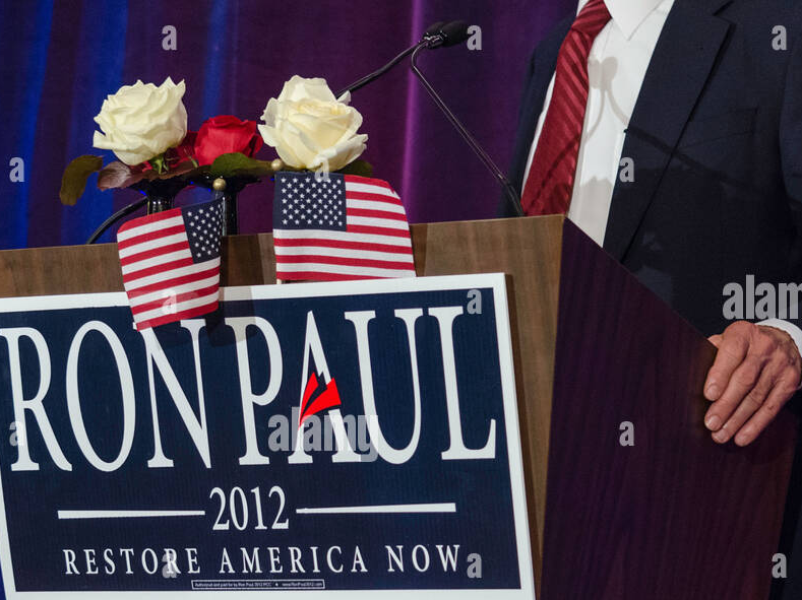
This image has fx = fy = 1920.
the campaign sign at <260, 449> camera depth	2.0 m.
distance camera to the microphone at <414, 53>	2.1 m.
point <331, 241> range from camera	1.9 m.
